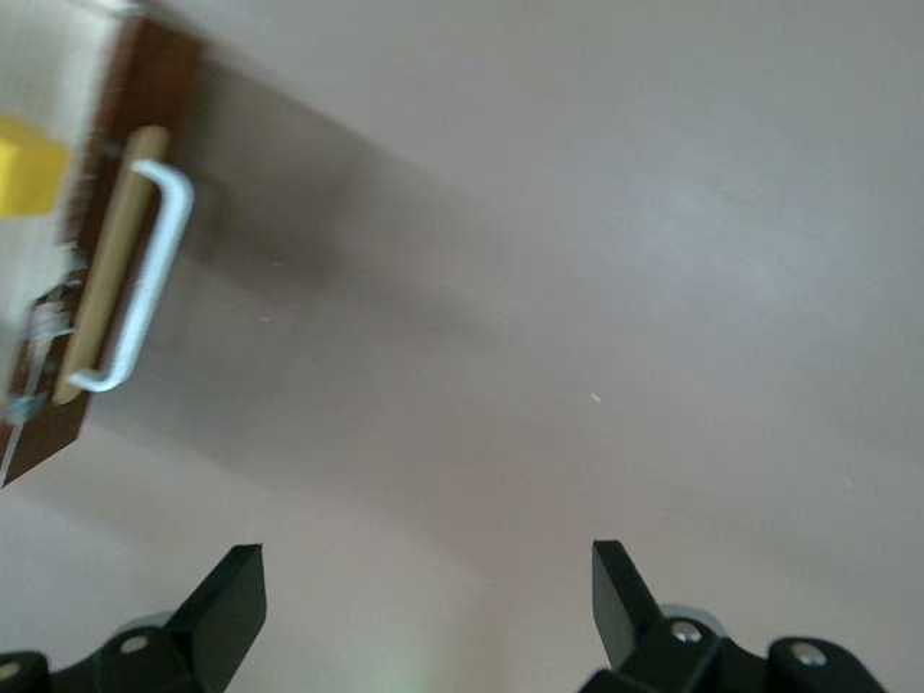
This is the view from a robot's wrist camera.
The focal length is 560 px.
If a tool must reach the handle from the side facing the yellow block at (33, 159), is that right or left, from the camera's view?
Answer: Left.
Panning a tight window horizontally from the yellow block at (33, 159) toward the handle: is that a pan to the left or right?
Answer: Right.
